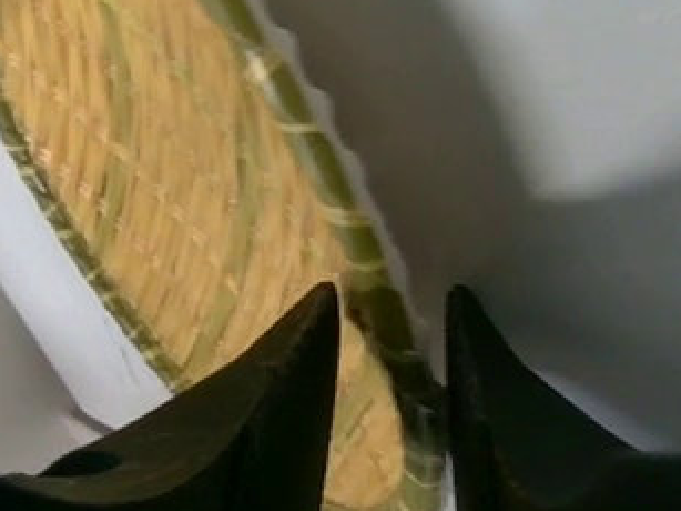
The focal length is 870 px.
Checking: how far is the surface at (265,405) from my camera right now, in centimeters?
Its depth is about 10 cm.
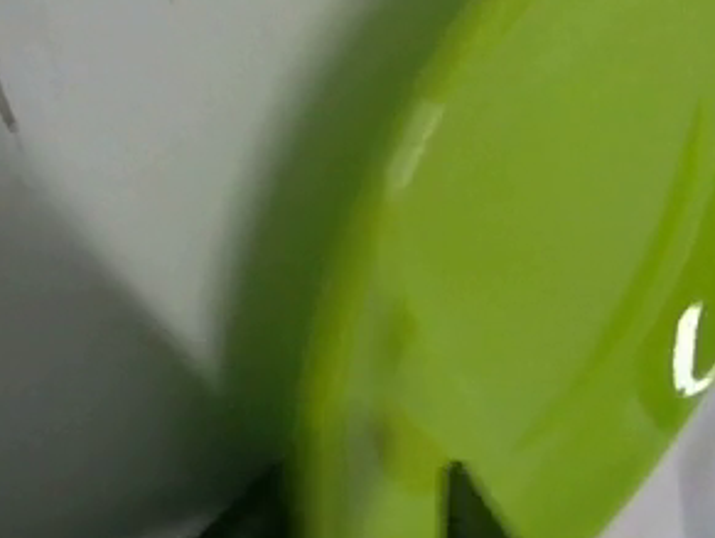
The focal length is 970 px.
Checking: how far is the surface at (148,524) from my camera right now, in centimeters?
Its depth is about 13 cm.
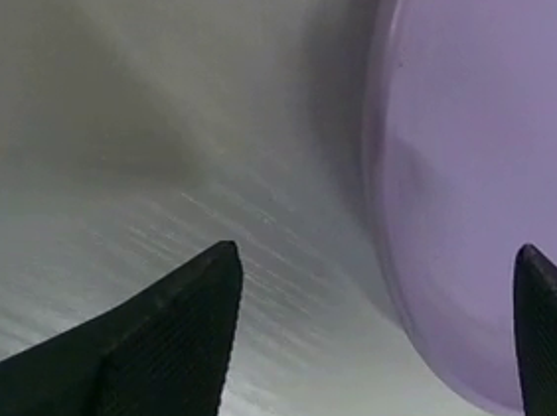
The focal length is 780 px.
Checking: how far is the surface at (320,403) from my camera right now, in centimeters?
Its depth is about 21 cm.
